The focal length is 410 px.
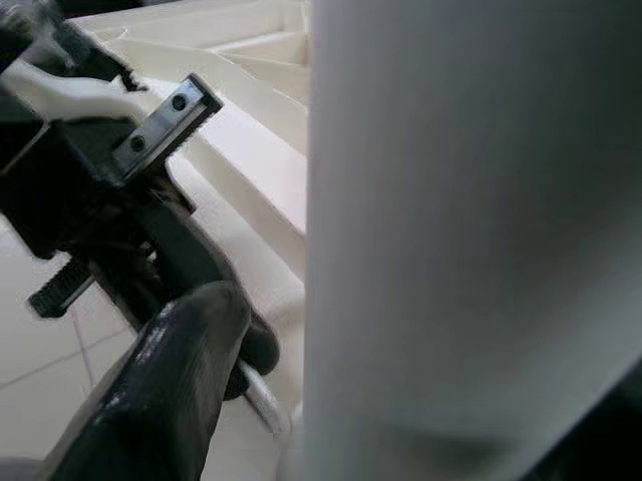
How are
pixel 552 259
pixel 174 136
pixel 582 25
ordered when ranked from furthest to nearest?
pixel 174 136, pixel 552 259, pixel 582 25

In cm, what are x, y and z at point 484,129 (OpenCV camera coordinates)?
(1.6, -1.1, 4.1)

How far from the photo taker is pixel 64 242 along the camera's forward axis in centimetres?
13.7

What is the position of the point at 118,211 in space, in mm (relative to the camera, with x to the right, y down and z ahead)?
(-69, -8, 139)

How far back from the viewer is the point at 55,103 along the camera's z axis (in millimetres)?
126

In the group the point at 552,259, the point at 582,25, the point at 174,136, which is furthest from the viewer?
the point at 174,136

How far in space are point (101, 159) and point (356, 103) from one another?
11.2cm

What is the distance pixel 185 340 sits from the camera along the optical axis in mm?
69

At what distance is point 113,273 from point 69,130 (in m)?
0.049

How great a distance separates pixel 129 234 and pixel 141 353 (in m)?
0.091

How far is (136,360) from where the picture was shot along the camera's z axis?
6.4cm

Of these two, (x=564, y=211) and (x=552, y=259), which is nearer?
(x=564, y=211)

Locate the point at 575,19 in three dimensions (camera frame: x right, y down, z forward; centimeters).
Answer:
(2.2, -1.9, 3.5)

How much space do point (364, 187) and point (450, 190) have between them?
11mm

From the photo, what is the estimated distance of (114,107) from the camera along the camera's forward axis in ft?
0.490

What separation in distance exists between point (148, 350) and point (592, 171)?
2.55 inches

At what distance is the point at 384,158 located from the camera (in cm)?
4.9

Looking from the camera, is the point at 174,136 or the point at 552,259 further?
the point at 174,136

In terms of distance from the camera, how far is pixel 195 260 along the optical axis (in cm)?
13.7

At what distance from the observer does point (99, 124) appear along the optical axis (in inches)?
5.51

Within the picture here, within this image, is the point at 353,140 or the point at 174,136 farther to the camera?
the point at 174,136

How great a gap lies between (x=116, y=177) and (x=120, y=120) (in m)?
0.029

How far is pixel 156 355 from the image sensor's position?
0.063 metres
